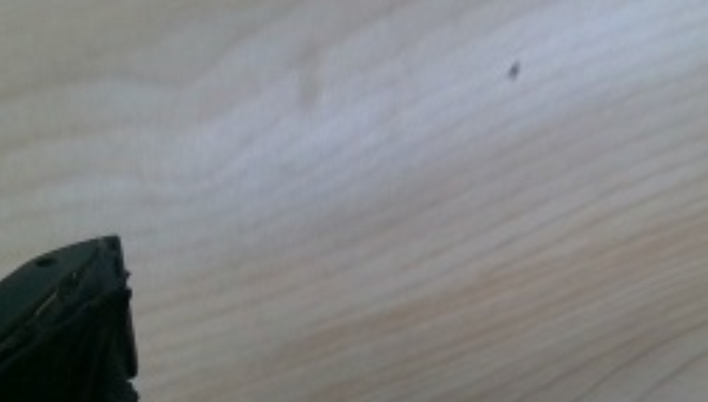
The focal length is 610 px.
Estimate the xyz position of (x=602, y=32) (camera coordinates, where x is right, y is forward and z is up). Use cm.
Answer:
(6.1, 15.2, 4.1)

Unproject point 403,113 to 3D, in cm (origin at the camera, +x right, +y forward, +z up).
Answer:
(1.2, 15.2, 2.1)

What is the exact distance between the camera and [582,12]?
0.152 m

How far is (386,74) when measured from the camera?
0.505 feet

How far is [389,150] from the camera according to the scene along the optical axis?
15.1cm

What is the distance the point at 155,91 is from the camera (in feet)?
0.515

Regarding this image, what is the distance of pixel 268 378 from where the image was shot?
147mm

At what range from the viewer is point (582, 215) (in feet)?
0.481

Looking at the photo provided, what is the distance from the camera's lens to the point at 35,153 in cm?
15.7

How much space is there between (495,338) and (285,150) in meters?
0.069

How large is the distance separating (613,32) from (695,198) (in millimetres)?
45

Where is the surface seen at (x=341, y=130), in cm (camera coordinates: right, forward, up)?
(-0.3, 15.3, 1.7)

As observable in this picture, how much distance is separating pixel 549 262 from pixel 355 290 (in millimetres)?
48

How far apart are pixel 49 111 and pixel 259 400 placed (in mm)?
91

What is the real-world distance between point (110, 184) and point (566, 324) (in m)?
0.118

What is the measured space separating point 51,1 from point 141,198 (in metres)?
0.057

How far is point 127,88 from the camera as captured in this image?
0.158 metres

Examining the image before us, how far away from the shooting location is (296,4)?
157 millimetres
